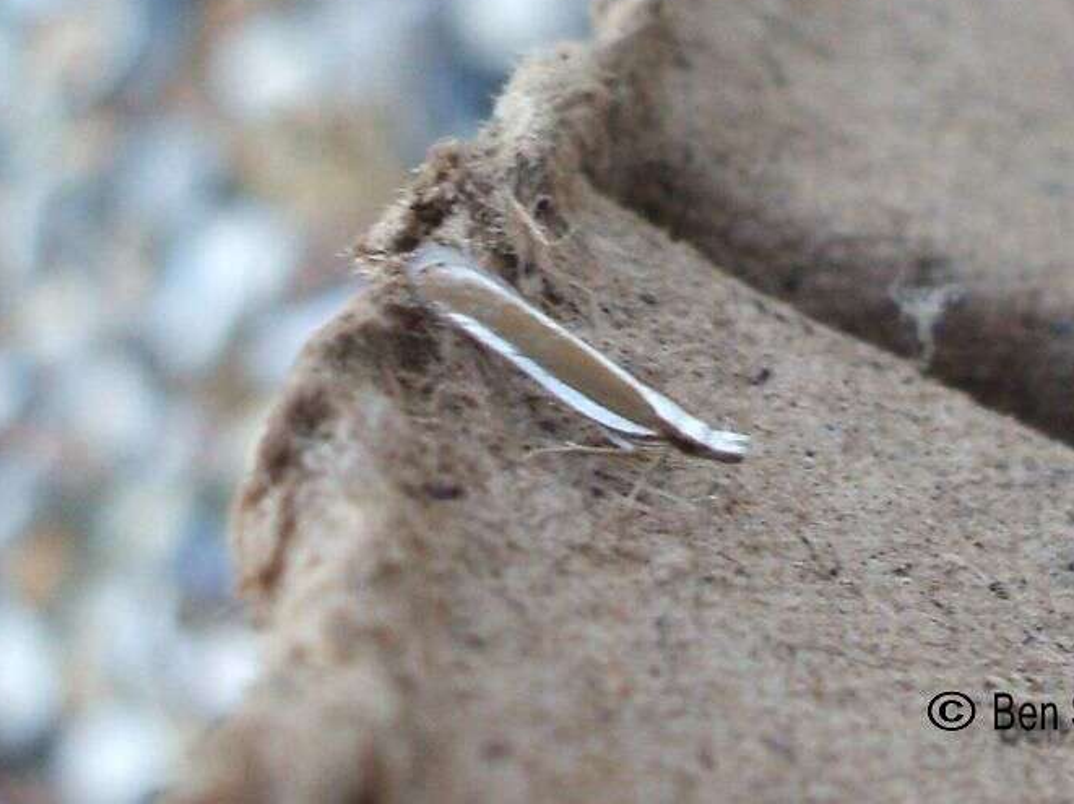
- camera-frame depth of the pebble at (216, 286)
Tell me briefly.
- I'd say 7.9 inches.
